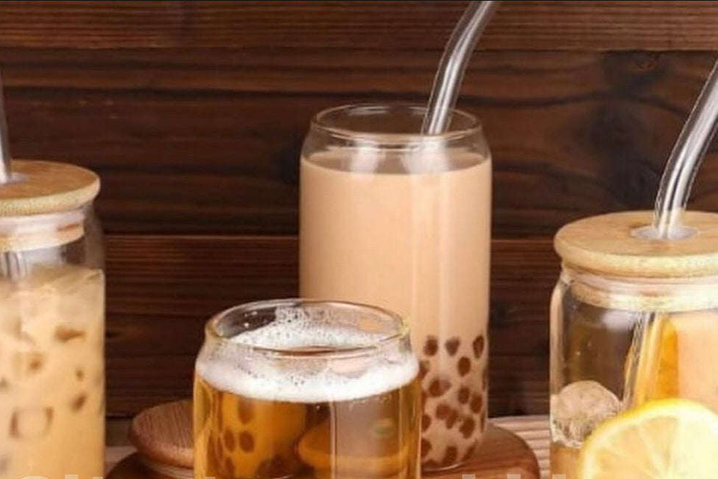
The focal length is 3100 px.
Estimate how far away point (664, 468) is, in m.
1.03
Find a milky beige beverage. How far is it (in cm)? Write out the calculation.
Location: (407, 252)
Opposite edges: (359, 109), (474, 449)
Apparent size = √((474 − 359)² + (449 − 109)²) = 359 px
True size ≈ 13.2 cm
Distance from the camera = focal length × true size / apparent size = 3100 × 13.2 / 359 = 114.0 cm
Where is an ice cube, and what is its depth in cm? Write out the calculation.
Location: (580, 411)
Opposite edges: (551, 431), (610, 391)
Apparent size = √((610 − 551)² + (431 − 391)²) = 71 px
True size ≈ 2.4 cm
Distance from the camera = focal length × true size / apparent size = 3100 × 2.4 / 71 = 104.8 cm
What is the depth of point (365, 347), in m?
1.00
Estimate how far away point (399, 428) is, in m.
1.02
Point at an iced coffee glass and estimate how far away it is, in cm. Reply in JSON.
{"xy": [1, 372], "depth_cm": 107.4}
